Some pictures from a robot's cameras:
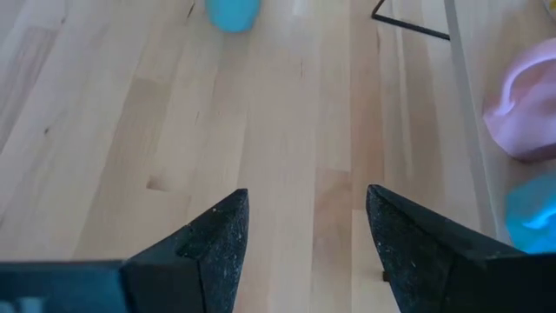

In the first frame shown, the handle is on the right.
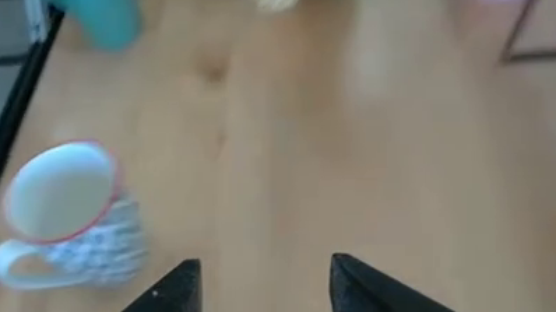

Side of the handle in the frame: left.
